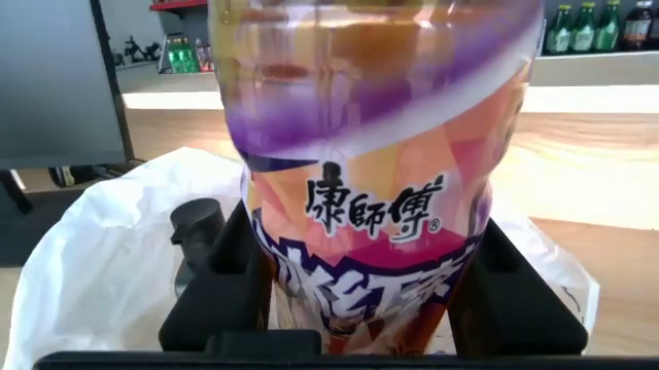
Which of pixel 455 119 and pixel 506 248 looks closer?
pixel 455 119

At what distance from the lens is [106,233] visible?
0.730ft

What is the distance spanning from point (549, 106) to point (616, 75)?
60mm

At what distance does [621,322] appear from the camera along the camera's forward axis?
0.907 ft

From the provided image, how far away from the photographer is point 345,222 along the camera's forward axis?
6.6 centimetres

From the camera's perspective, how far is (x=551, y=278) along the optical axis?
20.9 centimetres

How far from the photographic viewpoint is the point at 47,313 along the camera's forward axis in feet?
0.607

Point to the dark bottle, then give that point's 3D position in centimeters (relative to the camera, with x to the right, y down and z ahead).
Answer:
[196, 231], at (-8.2, 2.8, 21.4)

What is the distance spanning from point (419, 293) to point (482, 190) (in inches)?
1.08

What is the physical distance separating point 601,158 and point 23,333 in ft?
1.574

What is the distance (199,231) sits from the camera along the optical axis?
0.215 m

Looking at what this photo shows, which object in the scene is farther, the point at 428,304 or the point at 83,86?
the point at 83,86

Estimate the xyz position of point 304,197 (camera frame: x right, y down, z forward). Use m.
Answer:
(-0.004, 0.002, 0.066)

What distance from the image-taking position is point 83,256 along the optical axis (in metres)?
0.209

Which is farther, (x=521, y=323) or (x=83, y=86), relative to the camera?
(x=83, y=86)

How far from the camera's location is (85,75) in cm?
39.1

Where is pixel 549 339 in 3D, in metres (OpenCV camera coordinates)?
(0.043, 0.029, 0.065)

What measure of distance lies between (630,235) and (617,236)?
0.52 inches
